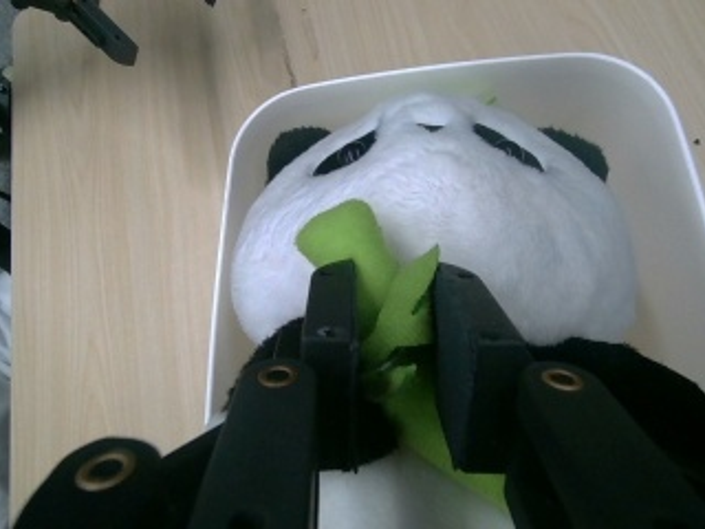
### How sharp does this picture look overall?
Slightly soft and a bit grainy

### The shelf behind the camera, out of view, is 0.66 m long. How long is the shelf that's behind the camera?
The shelf behind the camera is 0.66 m long.

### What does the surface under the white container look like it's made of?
It looks like pale wood or a wood-grain laminate.

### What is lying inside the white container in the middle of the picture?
A plush panda

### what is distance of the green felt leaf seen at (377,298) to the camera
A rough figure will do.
approx. 103 mm

